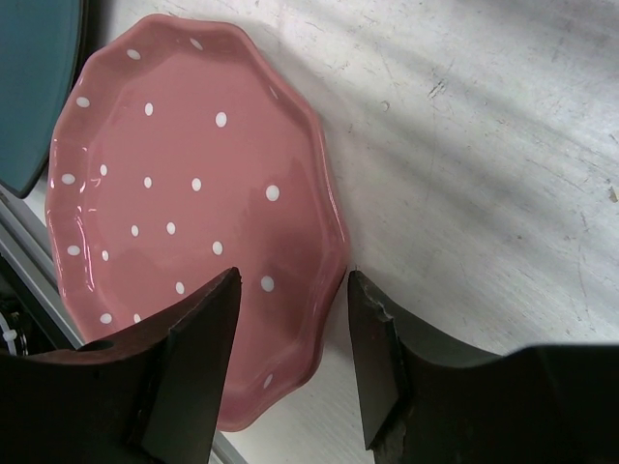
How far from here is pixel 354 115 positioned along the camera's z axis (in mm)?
155

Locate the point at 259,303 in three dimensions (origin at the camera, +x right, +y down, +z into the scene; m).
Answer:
(-0.023, 0.030, 0.176)

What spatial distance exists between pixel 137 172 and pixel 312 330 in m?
0.128

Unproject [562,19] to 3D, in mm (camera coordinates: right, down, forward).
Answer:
(80, -69, 118)

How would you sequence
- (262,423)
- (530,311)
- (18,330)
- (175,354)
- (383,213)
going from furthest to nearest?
1. (18,330)
2. (262,423)
3. (383,213)
4. (530,311)
5. (175,354)

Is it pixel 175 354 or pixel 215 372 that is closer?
pixel 175 354

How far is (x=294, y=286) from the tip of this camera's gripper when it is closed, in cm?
1.7

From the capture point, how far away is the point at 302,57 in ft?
0.535

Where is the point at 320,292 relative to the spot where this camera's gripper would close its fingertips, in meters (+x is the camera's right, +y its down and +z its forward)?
(0.011, 0.006, 0.009)

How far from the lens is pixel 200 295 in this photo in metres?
0.113

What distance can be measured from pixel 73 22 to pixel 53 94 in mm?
42

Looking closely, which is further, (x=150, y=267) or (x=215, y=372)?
(x=150, y=267)

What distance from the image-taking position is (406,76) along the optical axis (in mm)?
143

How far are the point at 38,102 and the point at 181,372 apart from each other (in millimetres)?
231

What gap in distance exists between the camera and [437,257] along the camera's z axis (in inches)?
5.68

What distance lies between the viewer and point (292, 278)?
16.6 centimetres

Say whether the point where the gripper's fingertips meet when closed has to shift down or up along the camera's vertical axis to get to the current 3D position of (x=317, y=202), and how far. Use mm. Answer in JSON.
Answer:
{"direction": "up", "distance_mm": 31}

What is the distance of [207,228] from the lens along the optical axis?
7.33 inches

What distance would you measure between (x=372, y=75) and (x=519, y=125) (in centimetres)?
5.7

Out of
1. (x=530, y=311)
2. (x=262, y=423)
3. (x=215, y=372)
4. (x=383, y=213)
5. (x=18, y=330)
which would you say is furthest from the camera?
(x=18, y=330)

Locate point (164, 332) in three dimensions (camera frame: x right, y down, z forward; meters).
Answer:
(-0.032, 0.021, 0.084)

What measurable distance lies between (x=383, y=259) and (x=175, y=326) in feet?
0.300

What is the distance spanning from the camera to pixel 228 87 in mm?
171

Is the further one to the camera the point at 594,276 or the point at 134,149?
the point at 134,149

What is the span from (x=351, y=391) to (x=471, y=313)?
64mm

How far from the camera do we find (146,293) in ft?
0.697

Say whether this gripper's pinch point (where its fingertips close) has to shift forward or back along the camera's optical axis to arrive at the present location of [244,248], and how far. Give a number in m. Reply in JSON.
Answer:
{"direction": "forward", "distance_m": 0.027}
